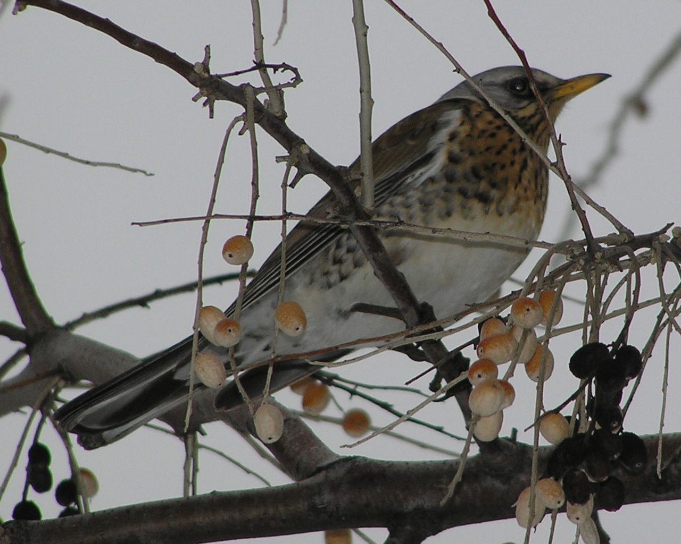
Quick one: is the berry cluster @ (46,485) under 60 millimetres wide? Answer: yes
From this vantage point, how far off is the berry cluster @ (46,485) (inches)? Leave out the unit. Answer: 23
